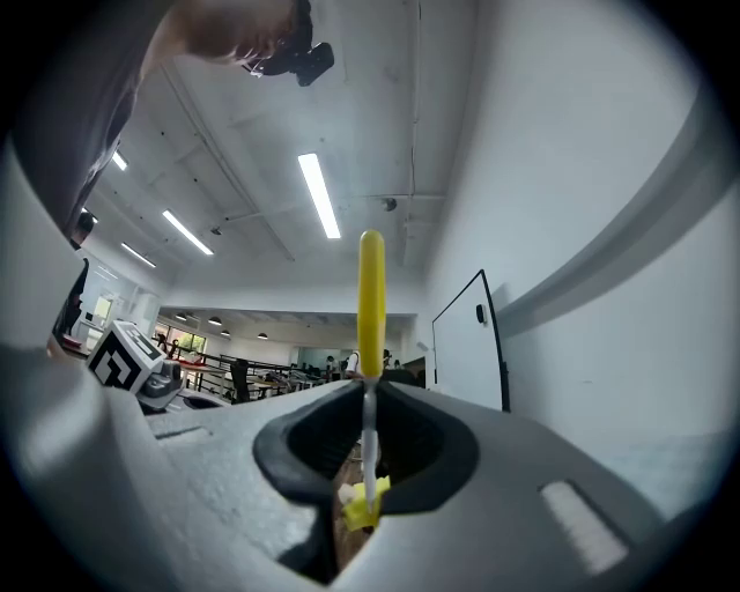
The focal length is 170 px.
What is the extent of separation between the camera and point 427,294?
10.789 feet

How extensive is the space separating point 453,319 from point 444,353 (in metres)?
0.455

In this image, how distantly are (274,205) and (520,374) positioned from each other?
380.2cm

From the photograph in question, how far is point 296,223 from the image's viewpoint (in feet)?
9.816

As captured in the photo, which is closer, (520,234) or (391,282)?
(520,234)

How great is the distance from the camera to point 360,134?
1.612m

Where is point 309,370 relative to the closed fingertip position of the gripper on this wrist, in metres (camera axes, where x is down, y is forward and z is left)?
(2.414, 5.268, 2.007)

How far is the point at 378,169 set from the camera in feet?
6.546

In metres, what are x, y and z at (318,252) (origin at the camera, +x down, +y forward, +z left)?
(-0.979, 3.764, 1.153)

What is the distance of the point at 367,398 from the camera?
0.103 metres

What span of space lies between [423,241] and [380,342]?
3.153 m

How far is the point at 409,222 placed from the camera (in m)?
2.475

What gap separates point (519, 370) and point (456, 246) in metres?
1.431

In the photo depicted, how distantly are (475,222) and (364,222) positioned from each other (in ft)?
6.238

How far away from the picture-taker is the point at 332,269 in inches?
150.61

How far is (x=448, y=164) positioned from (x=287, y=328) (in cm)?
612.4

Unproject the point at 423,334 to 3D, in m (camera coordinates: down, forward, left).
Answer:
(0.721, 3.156, -1.006)

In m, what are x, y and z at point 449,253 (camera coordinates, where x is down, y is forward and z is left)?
(-0.549, 2.109, -1.021)

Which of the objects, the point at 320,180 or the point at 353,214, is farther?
the point at 353,214

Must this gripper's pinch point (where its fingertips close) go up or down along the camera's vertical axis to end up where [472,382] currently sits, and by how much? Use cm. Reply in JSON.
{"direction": "down", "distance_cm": 58.1}

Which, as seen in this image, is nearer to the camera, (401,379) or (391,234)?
(401,379)

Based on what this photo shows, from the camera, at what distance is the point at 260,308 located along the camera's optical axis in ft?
11.898

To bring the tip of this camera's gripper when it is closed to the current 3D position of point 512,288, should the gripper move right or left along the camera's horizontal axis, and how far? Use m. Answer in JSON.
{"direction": "right", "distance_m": 0.923}

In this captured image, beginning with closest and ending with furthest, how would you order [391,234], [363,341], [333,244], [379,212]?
[363,341]
[379,212]
[391,234]
[333,244]

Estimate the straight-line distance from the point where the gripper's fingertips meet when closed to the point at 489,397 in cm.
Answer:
119.9

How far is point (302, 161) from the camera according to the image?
142.6cm

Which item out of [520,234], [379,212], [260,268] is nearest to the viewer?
[520,234]
